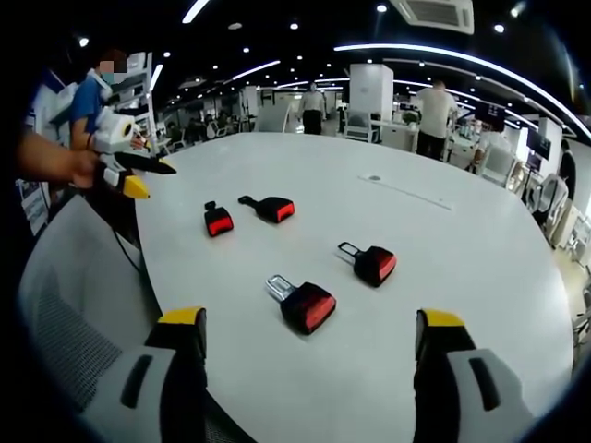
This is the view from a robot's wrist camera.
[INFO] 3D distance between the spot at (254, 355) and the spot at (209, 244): 22.1 centimetres
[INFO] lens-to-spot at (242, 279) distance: 25.8 centimetres
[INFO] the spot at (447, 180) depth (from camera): 58.8 centimetres
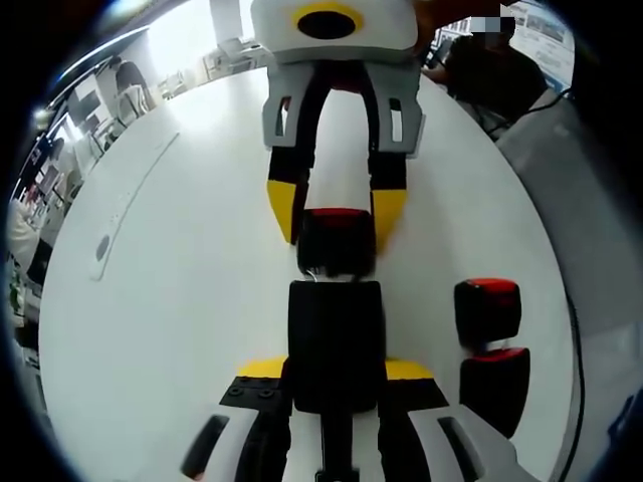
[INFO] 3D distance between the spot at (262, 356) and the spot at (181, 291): 8.9 centimetres
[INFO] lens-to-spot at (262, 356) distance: 12.3 centimetres
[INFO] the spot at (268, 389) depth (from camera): 7.2 centimetres
